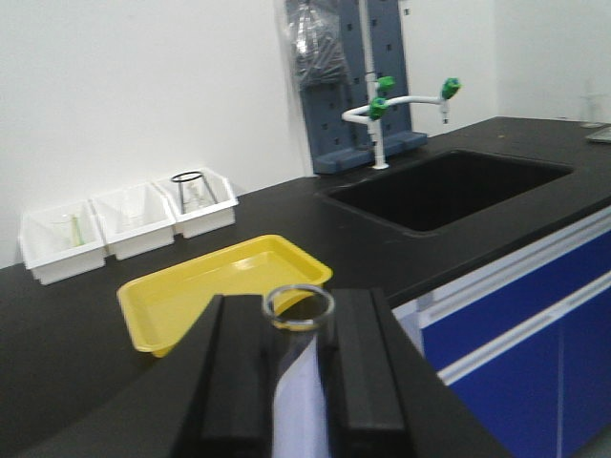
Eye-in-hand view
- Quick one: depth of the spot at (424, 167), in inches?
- roughly 56.3 inches
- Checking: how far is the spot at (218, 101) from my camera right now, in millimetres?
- roughly 1306 millimetres
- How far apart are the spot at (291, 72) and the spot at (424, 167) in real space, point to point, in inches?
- roughly 19.2 inches
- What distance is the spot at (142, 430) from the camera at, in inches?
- roughly 2.8 inches
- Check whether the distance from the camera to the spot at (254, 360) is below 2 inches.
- no
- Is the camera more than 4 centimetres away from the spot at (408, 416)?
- yes
